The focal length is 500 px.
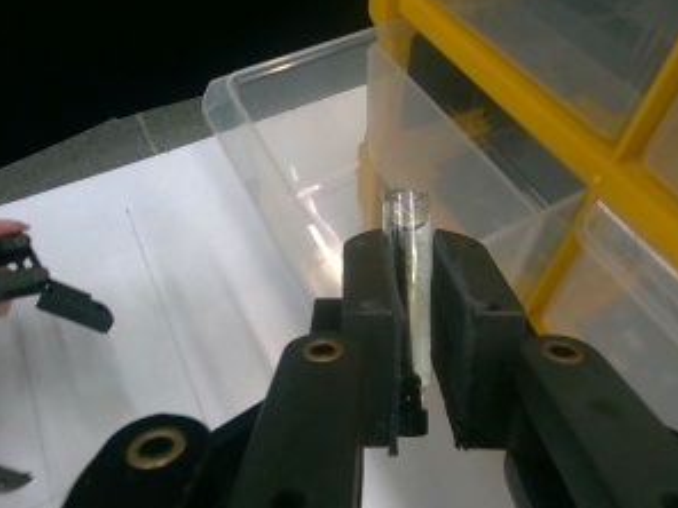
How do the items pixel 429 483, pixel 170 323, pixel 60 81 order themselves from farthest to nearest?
pixel 60 81 > pixel 170 323 > pixel 429 483

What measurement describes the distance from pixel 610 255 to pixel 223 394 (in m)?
0.25

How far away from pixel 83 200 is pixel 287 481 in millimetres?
435

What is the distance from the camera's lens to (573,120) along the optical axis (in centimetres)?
17.1

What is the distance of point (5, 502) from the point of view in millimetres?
296

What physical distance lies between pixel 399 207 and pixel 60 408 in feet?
1.05

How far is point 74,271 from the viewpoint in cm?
38.6

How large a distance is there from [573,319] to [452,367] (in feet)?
0.51

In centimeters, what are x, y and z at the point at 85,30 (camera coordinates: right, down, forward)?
(-50.4, -44.6, 100.9)

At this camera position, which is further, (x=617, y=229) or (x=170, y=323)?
(x=170, y=323)

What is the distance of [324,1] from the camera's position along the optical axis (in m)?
1.25

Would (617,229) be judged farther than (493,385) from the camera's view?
Yes

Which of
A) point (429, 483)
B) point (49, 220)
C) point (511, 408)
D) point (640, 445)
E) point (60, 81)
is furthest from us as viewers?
point (60, 81)

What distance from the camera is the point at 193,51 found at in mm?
1167

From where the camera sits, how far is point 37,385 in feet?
1.10

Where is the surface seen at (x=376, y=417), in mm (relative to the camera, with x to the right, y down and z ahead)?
(6, 25, 76)

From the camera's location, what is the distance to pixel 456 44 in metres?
0.19

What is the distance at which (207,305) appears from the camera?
36.7 cm

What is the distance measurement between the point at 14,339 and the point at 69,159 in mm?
941

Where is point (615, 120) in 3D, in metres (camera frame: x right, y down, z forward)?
(0.092, -0.045, 0.160)

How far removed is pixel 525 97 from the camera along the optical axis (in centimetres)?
17.6

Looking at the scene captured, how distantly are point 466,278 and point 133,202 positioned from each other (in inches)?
15.48

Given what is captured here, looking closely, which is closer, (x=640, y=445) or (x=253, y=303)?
(x=640, y=445)
